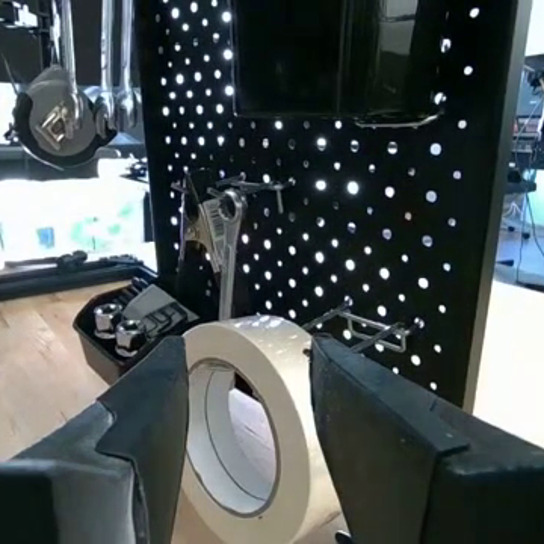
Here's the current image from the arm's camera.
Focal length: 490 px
Along where the gripper points, the separation between its tips and the pale tape roll near 253,511 is 9.8 centimetres.
Seen from the wrist camera, the pale tape roll near 253,511 sits off the gripper axis vertically, at 14.8 centimetres down.
